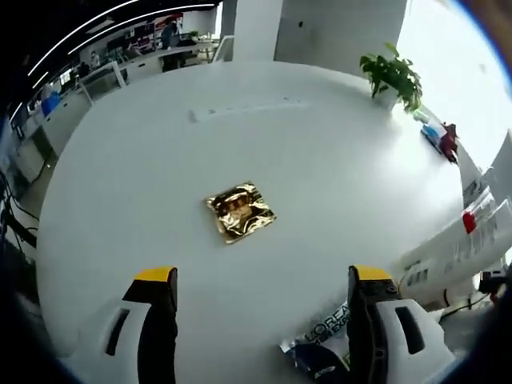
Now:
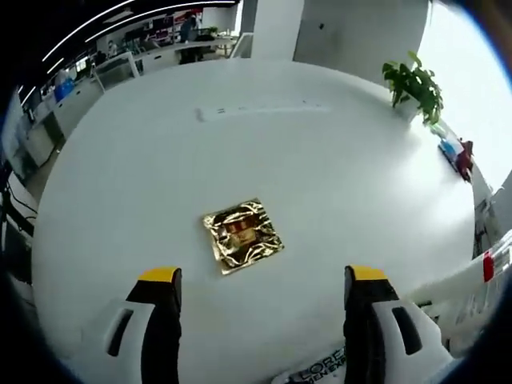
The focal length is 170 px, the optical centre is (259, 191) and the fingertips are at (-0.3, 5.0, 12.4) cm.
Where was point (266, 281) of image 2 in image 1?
[265, 247]
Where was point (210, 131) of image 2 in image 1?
[202, 131]
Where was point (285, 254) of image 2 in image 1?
[278, 224]
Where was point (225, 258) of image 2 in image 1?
[227, 230]
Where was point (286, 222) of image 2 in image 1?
[279, 202]
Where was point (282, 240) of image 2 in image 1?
[275, 213]
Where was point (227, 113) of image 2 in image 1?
[218, 113]
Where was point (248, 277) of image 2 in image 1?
[248, 246]
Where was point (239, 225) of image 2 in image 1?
[237, 203]
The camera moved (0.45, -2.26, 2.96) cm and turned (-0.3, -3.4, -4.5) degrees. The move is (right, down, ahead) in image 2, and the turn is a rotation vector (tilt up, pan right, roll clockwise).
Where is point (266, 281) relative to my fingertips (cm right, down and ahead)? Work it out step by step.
Match in image 1: (265, 247)
Lens distortion: too large to triangulate
Estimated depth ≈ 13.7 cm
Right of the camera ≈ 0.6 cm
Down from the camera ≈ 8.0 cm
From the fingertips = (right, down, depth) - fingertips = (0.6, 8.0, 13.7) - (-0.3, 5.0, 12.4) = (0.9, 3.0, 1.3) cm
Would closing now pinch that exact spot? no
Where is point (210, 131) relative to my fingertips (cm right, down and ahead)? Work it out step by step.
Match in image 1: (202, 131)
Lens distortion: small
Without the rotation = (202, 131) rotated by (0.3, 3.4, 4.5) degrees = (218, 127)
Parallax in x = 218 - 210 = 8 px, too small to triangulate
Estimated depth ≈ 25.2 cm
Right of the camera ≈ -7.9 cm
Down from the camera ≈ -9.7 cm
From the fingertips = (right, down, depth) - fingertips = (-7.9, -9.7, 25.2) - (-0.3, 5.0, 12.4) = (-7.6, -14.7, 12.8) cm
Would closing now pinch that exact spot? no
